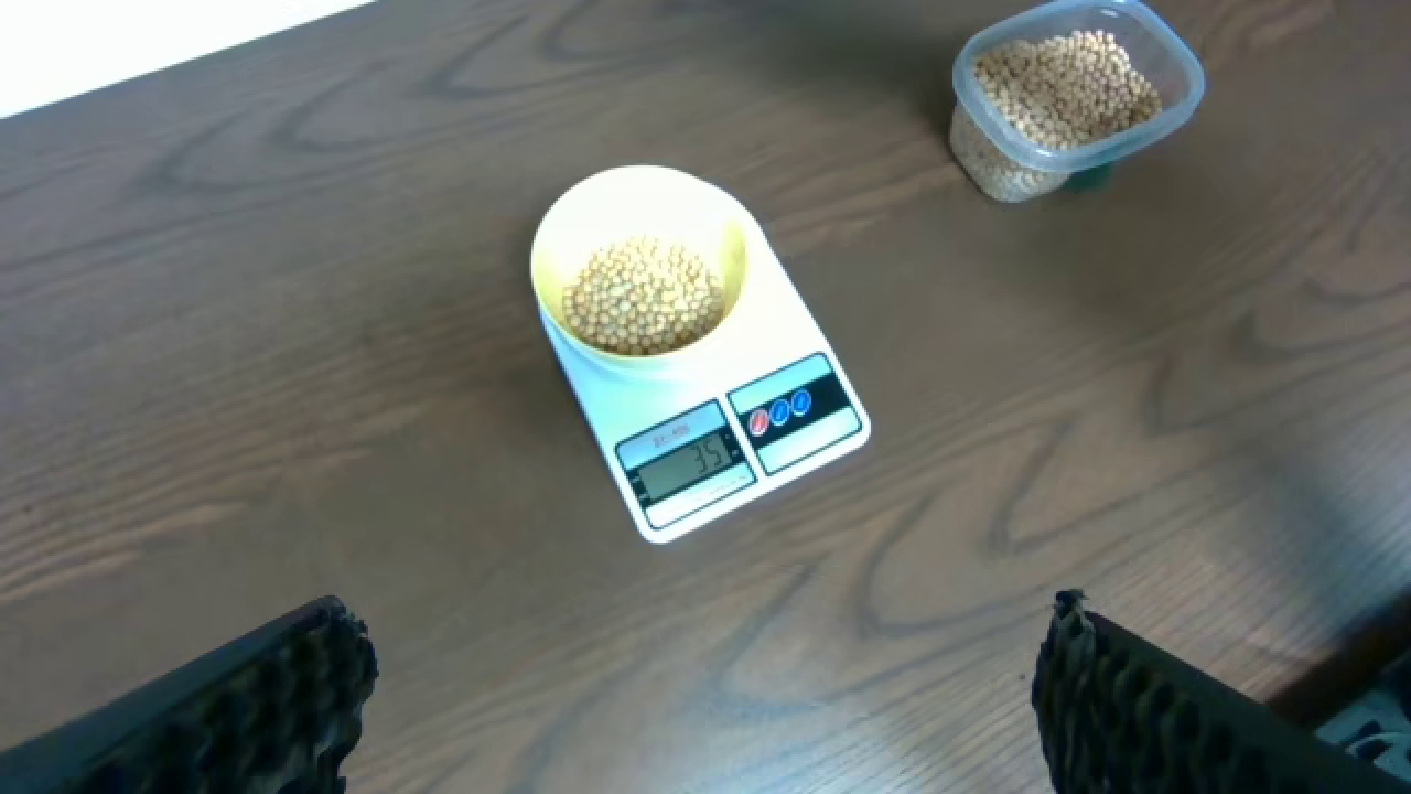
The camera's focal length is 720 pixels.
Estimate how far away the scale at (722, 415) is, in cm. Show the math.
Physical span ≈ 20.4 cm
Opposite edges: (605, 172), (763, 495)
Span in pixels = √((763 - 605)² + (495 - 172)²) = 360 px
Depth = focal length × physical span / span in pixels = 720 × 20.4 / 360 = 40.8 cm
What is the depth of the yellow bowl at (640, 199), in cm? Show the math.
Physical span ≈ 11.8 cm
Opposite edges: (535, 247), (745, 289)
Span in pixels = √((745 - 535)² + (289 - 247)²) = 214 px
Depth = focal length × physical span / span in pixels = 720 × 11.8 / 214 = 39.7 cm
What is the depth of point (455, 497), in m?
0.419
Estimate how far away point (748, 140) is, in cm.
52.1
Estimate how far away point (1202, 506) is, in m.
0.440
